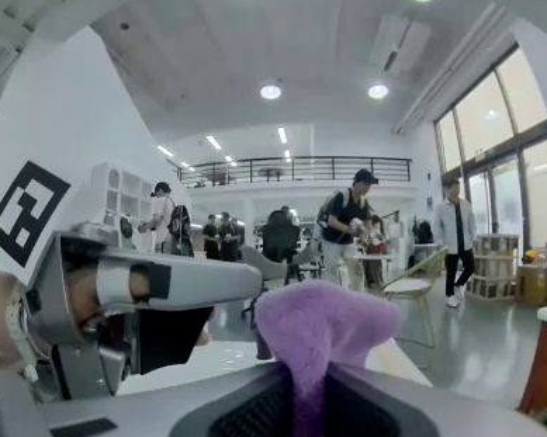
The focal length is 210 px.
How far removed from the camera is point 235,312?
2361 mm

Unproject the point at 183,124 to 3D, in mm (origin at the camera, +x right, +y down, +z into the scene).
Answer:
(-3191, -3344, 7337)

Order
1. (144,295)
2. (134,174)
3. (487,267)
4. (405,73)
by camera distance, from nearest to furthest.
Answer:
(144,295) → (487,267) → (134,174) → (405,73)

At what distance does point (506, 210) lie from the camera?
8.377ft

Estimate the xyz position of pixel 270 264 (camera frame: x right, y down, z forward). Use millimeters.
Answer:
(-26, 342, 1555)

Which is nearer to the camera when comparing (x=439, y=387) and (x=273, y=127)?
(x=439, y=387)

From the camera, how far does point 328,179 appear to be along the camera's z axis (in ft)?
20.616

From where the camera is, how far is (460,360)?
2.635 feet

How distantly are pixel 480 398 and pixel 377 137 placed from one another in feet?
23.595

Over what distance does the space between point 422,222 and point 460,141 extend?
230.1 centimetres

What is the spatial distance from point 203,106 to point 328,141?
423.1 cm

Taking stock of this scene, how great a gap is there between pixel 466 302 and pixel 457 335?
3.795 ft

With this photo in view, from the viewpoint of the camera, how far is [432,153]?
15.841 ft

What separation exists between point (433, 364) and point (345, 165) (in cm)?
622.3

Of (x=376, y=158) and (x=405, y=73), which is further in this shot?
(x=376, y=158)

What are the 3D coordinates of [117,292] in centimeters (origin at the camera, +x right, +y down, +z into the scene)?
(-9.3, 3.9, 10.9)

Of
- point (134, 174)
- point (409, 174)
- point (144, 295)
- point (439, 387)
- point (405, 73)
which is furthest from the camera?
point (409, 174)

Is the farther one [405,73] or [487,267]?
[405,73]

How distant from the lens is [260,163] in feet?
23.512

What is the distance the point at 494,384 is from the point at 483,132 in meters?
5.050

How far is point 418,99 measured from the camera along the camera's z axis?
454.3cm

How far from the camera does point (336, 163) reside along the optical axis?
6.433 m

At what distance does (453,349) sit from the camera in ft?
3.107
